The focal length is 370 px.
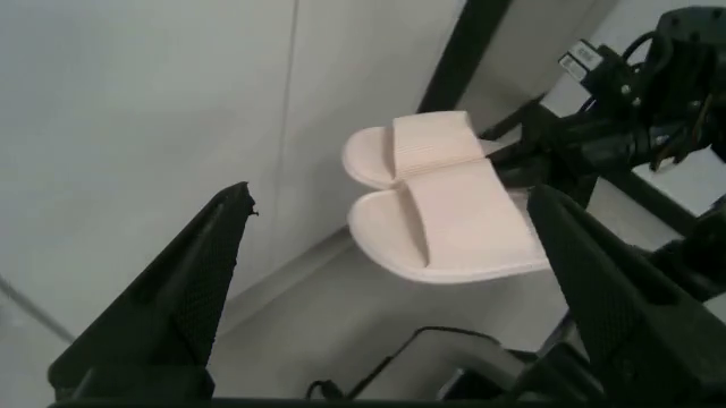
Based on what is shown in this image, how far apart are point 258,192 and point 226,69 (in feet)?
0.512

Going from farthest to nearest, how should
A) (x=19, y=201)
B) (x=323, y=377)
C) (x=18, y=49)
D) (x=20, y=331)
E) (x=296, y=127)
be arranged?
(x=323, y=377)
(x=296, y=127)
(x=20, y=331)
(x=19, y=201)
(x=18, y=49)

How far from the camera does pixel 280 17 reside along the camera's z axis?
28.5 centimetres

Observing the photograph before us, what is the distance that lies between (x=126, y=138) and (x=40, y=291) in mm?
133

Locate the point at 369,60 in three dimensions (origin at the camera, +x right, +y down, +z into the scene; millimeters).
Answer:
(11, -161, 401)

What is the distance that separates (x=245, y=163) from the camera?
359 millimetres

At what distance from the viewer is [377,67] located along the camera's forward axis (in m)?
0.419

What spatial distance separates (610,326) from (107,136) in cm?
28.0

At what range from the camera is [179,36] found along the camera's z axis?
23.6 centimetres

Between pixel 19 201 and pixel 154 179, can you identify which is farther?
pixel 154 179

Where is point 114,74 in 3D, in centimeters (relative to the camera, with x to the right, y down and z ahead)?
(-14.7, -8.0, 21.8)

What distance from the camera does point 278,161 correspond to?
397 mm

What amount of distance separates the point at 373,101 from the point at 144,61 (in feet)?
0.920

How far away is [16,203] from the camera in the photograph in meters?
0.218

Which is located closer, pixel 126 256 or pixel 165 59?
pixel 165 59

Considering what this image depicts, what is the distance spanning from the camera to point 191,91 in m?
0.265

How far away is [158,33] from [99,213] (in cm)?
13.7

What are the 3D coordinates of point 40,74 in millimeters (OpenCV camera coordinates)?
(-167, -70, 191)

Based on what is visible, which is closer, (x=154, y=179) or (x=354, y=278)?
(x=154, y=179)

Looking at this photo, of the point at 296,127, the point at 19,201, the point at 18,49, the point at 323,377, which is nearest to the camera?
the point at 18,49

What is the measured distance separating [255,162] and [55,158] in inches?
6.72

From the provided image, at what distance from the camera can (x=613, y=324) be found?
83 mm

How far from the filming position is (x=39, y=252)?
24.7cm
